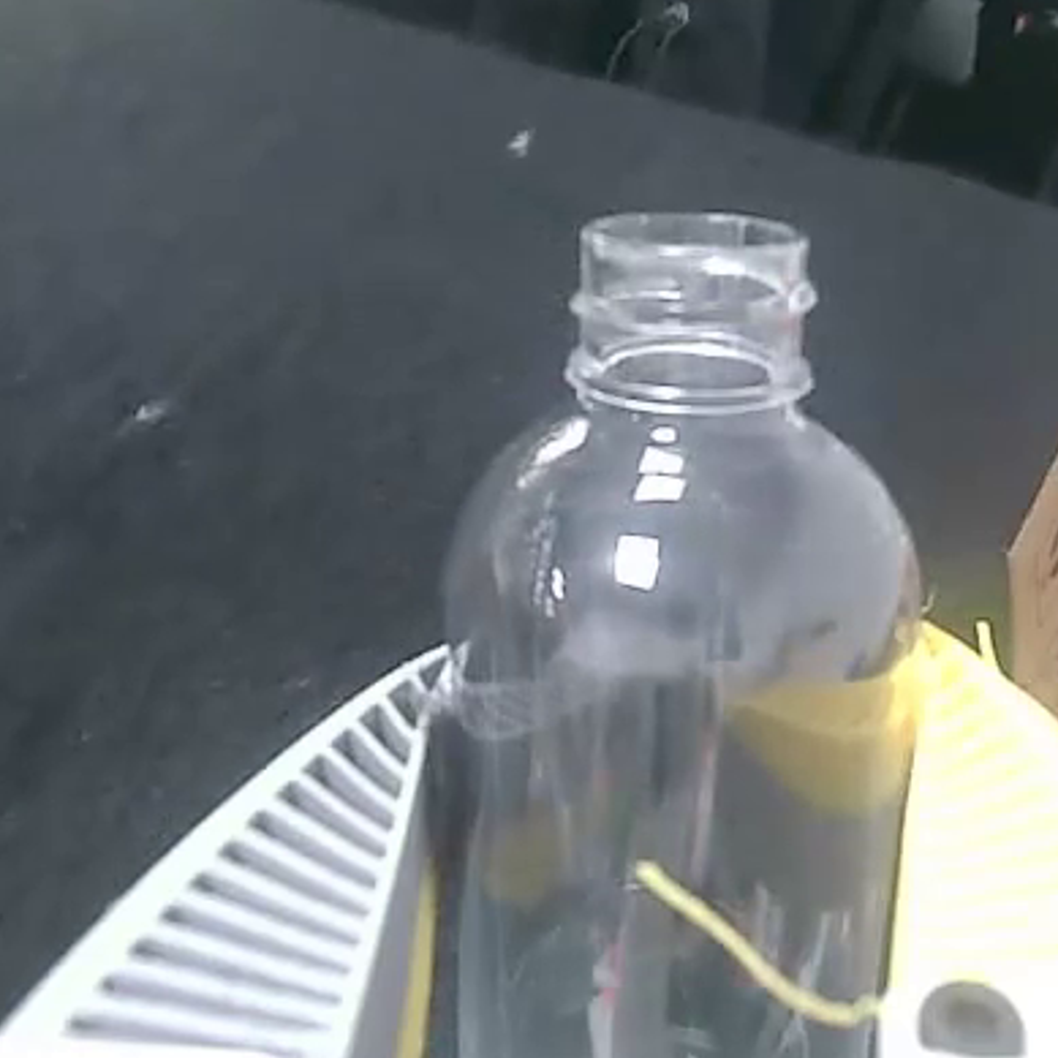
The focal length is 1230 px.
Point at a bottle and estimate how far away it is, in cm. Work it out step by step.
Position in the image: (684, 572)
Edges: (452, 666), (893, 666)
Size in pixels = 893 - 452 = 441 px
Actual size ≈ 3.9 cm
Depth = focal length × actual size / size in pixels = 1230 × 3.9 / 441 = 10.9 cm
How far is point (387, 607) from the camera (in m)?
0.257
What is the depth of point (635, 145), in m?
0.412
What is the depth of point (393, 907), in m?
0.095
